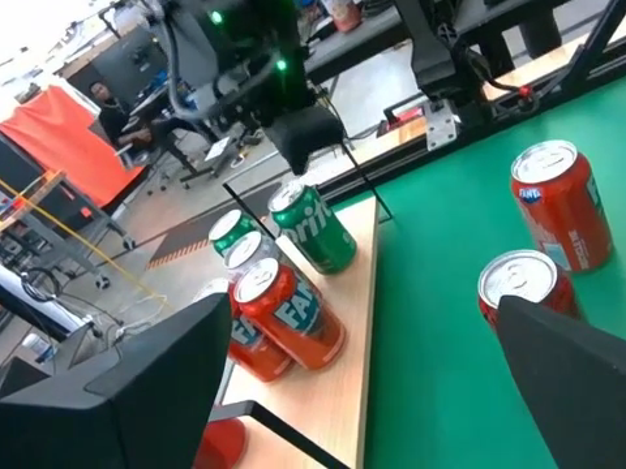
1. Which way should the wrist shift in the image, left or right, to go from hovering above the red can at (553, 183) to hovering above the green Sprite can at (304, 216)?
left
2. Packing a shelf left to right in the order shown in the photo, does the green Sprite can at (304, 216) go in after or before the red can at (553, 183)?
before
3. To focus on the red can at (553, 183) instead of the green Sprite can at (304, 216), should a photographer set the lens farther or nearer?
nearer
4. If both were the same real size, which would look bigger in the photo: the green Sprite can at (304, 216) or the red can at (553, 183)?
the red can
